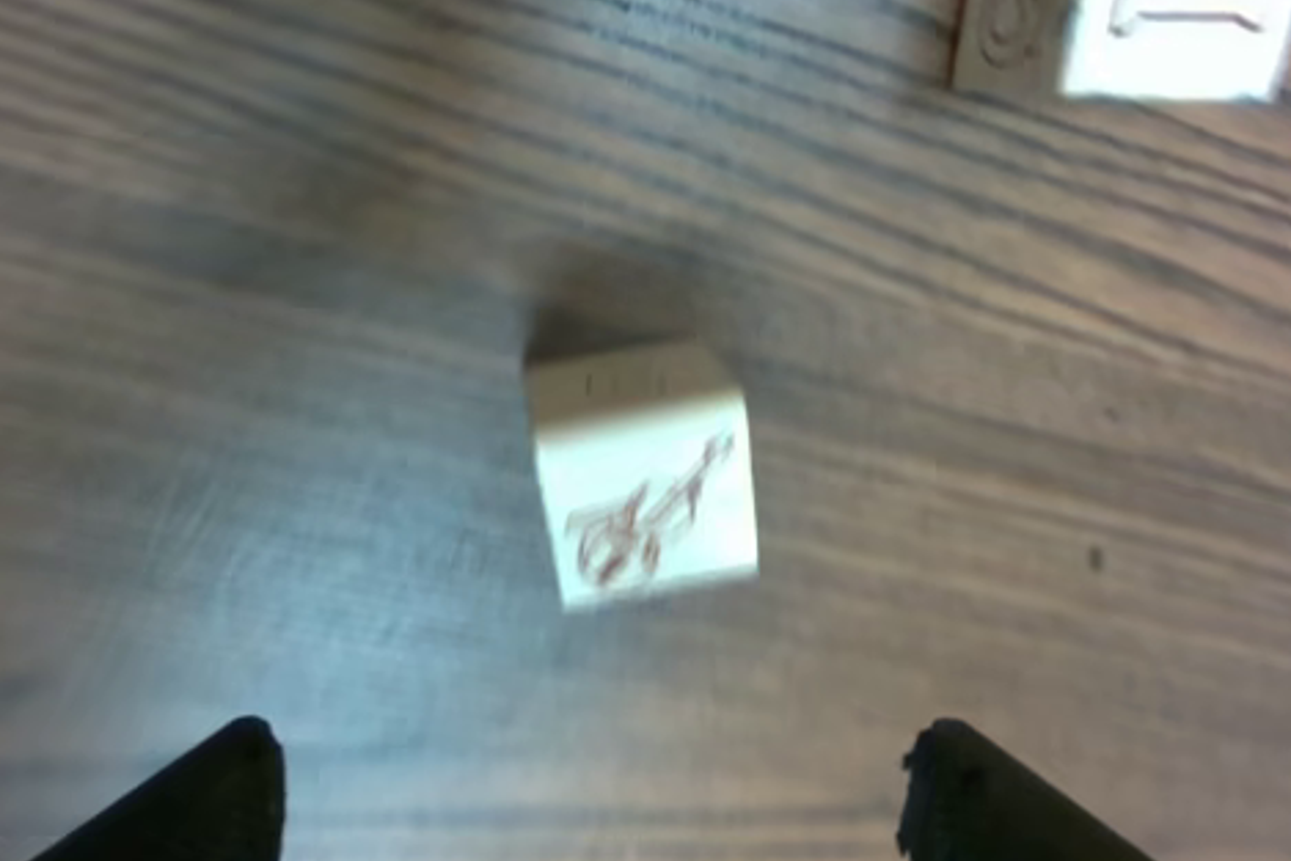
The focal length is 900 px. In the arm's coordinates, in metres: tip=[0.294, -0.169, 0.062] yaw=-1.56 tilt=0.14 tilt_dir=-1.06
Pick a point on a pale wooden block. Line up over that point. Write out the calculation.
Pale wooden block: at (634, 411)
Going straight down, the gripper lands at: (549, 585)
Offset right in the image ≈ 0.012 m
Offset up in the image ≈ 0.026 m
Image right, in the arm's axes = (cos(yaw), sin(yaw)) = (cos(-1.56), sin(-1.56)) = (0.011, -1.000)
Image up, in the arm's axes = (-sin(yaw), cos(yaw)) = (1.000, 0.011)
Move = offset right · image right + offset up · image up = 0.012 · (0.011, -1.000) + 0.026 · (1.000, 0.011) = (0.026, -0.012) m
New position = tip + move = (0.294, -0.169) + (0.026, -0.012) = (0.320, -0.181) m
Length of the move = √(0.026² + (-0.012)²) = 0.029 m
Lined up before moving (within 0.02 m)? 0.029 ≥ 0.02, so no
